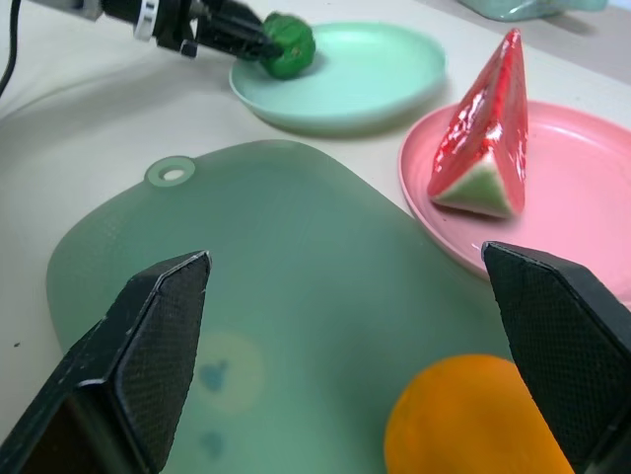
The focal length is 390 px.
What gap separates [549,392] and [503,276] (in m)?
0.027

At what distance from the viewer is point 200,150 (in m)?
0.316

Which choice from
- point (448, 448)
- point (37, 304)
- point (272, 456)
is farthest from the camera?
point (37, 304)

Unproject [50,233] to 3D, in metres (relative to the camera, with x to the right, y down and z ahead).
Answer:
(-0.174, -0.002, 0.258)

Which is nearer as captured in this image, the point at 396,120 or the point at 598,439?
the point at 598,439

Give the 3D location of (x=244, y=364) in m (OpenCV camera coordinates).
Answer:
(-0.034, 0.066, 0.199)

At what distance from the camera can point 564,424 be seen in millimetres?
71

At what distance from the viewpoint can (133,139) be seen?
1.071ft

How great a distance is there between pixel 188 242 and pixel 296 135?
0.429 ft

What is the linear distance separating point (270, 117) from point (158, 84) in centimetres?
14.6

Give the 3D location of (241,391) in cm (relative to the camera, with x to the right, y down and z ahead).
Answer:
(-3.4, 7.6, 19.1)

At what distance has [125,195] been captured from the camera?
28.0 centimetres

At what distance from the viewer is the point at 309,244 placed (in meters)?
0.249

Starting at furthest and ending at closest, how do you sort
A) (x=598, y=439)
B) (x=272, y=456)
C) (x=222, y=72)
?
(x=222, y=72) > (x=272, y=456) > (x=598, y=439)

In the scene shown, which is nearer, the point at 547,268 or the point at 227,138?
the point at 547,268

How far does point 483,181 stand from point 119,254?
225mm

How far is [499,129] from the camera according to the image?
226 mm

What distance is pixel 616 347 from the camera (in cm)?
5.9

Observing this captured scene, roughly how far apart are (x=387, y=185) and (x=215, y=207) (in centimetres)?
12.4

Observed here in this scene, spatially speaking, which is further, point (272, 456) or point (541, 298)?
point (272, 456)

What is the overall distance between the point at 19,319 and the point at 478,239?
275mm

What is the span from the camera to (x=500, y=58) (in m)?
0.265

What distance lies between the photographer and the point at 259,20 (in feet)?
1.120
